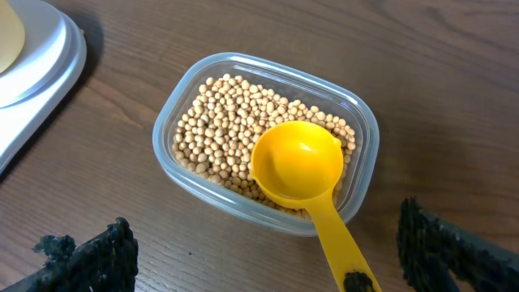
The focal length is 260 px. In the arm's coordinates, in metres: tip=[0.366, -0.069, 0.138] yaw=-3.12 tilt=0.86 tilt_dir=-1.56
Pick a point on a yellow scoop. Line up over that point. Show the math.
Yellow scoop: pixel (308, 178)
Going straight down, the gripper lands at: (255, 254)
Offset right in the picture ≈ 0.041 m
Offset up in the picture ≈ 0.055 m
Picture right, in the arm's axes = (cos(yaw), sin(yaw)) = (cos(-3.12), sin(-3.12)) = (-1.000, -0.022)
Picture up, in the arm's axes = (-sin(yaw), cos(yaw)) = (0.022, -1.000)
Move = offset right · picture right + offset up · picture up = 0.041 · (-1.000, -0.022) + 0.055 · (0.022, -1.000) = (-0.040, -0.056) m
Goal = tip + move = (0.366, -0.069) + (-0.040, -0.056) = (0.326, -0.125) m
Length of the move = √((-0.040)² + (-0.056)²) = 0.069 m
Already lined up (within 0.02 m)? 0.069 ≥ 0.02, so no
